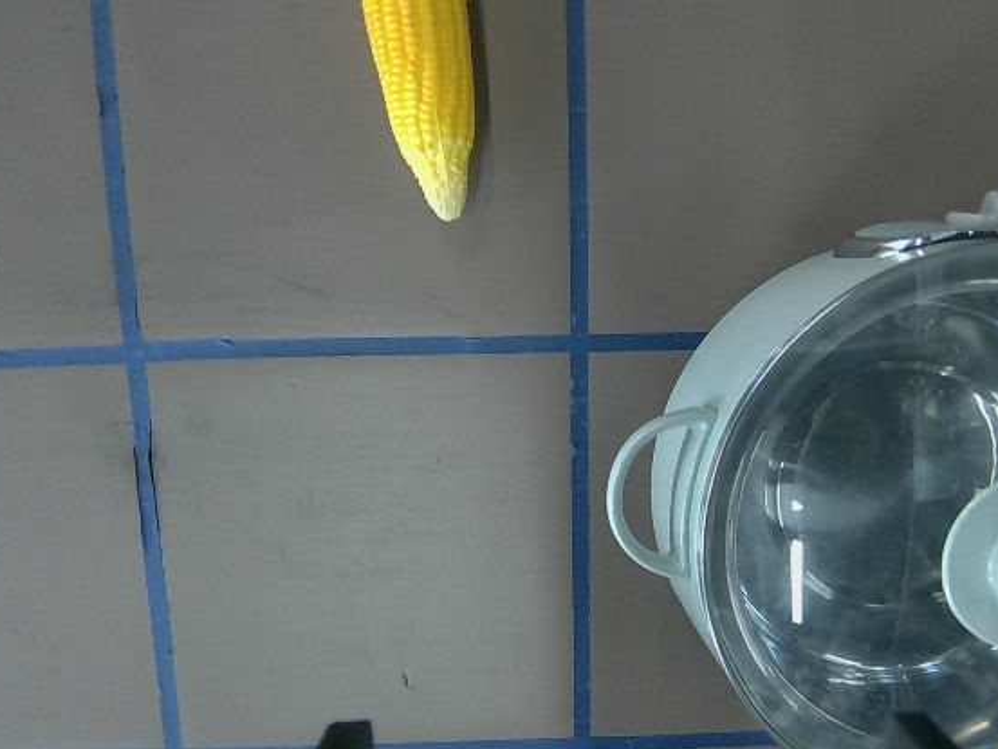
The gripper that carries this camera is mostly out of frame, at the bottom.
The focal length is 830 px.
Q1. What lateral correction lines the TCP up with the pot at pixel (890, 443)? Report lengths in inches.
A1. 6.2 inches to the right

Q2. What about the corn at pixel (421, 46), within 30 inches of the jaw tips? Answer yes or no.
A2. Yes

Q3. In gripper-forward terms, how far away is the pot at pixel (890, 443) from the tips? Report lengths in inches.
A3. 10.5 inches

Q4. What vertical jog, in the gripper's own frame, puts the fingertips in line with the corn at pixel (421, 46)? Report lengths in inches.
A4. 8.4 inches up

